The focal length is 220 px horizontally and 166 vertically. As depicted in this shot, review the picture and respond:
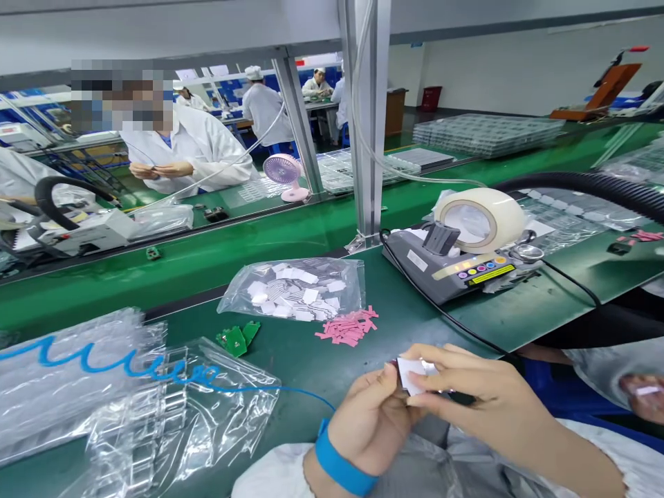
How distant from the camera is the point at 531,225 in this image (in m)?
0.419

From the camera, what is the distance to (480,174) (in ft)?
3.168

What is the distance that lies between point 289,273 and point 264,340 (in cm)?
17.0

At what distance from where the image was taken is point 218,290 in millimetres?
519

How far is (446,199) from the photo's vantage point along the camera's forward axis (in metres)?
0.330

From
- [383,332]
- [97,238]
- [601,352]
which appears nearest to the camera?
[383,332]

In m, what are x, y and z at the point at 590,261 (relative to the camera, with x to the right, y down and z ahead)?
(0.564, 0.037, 0.457)

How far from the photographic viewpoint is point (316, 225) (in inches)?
35.47

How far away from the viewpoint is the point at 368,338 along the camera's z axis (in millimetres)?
377

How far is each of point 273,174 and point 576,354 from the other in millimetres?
1113

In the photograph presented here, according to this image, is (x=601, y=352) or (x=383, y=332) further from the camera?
(x=601, y=352)

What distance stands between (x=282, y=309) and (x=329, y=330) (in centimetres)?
10.8

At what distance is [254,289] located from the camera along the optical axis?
0.481 metres

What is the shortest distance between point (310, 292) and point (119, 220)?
686mm

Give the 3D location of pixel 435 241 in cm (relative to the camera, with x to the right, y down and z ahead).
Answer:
(16.1, -1.5, 33.6)

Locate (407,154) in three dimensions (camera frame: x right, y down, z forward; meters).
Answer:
(0.353, -0.589, 1.020)

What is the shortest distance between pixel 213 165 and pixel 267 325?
905 mm

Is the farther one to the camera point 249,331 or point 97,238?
point 97,238

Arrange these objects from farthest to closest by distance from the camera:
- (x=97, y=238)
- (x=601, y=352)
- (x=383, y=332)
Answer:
(x=97, y=238) > (x=601, y=352) > (x=383, y=332)

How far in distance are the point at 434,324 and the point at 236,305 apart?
384 millimetres

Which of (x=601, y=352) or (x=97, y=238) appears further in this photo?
(x=97, y=238)

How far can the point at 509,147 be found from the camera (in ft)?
2.914

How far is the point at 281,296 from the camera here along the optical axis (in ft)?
1.435
